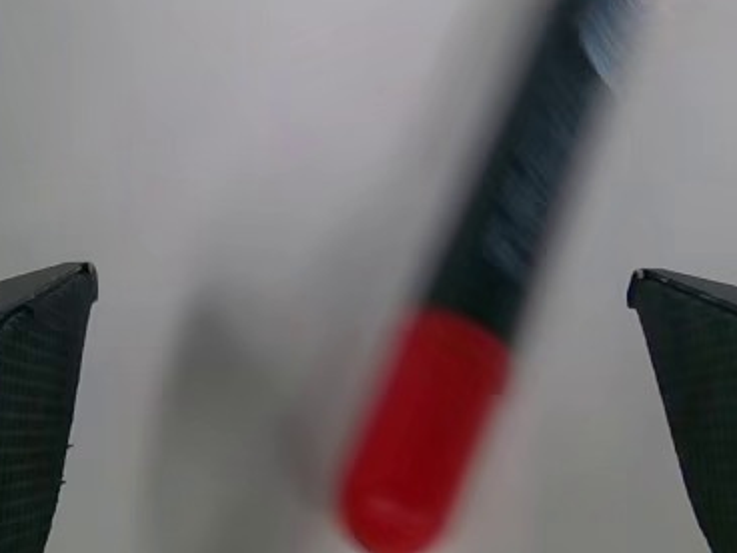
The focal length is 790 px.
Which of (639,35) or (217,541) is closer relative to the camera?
(217,541)

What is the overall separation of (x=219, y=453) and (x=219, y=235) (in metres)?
0.034

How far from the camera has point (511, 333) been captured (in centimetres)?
12.3

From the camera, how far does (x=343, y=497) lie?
0.110 meters

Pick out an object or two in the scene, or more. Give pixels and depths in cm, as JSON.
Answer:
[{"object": "red marker", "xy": [501, 275], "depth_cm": 12.5}]

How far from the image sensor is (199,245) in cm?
12.4

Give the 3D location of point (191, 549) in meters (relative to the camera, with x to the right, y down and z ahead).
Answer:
(-0.024, 0.037, 0.106)

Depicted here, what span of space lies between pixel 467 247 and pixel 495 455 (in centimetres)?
3.2

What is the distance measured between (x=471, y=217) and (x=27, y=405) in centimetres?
7.8

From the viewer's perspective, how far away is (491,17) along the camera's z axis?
0.154 meters

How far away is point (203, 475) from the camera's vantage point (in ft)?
0.364

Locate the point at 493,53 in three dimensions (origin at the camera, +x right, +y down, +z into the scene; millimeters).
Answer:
(23, -42, 150)

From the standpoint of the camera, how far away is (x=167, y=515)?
0.351ft

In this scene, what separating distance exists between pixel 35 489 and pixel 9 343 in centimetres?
1.7

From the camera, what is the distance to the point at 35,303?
76 millimetres

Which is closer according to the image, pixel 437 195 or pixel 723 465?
pixel 723 465

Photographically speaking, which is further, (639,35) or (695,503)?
(639,35)

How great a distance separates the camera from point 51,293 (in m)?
0.081
